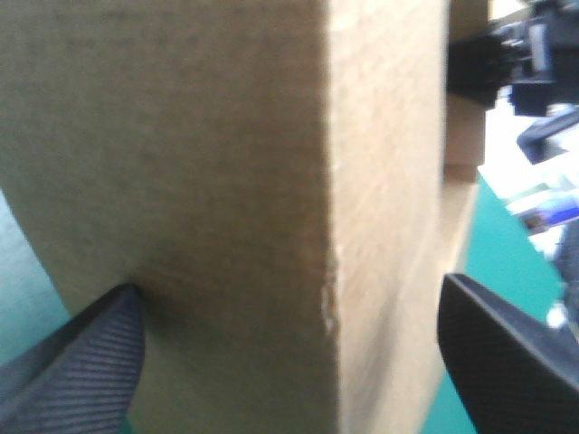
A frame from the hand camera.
1. The surface at (503, 306) is less than 60mm from camera, true?
A. Yes
B. No
B
2. What's the camera depth reading for the surface at (295, 126)?
A. 33mm
B. 72mm
B
3. Now determine: the surface at (324, 357) or the surface at (271, 41), which is farther from the camera?
A. the surface at (271, 41)
B. the surface at (324, 357)
B
4. I want to know how far the surface at (211, 287) is from the camera.
A. 167mm
B. 103mm
C. 443mm
D. 272mm
B
5. Give me the range from the camera to the surface at (68, 345).
A. 86mm
B. 181mm
C. 125mm
A
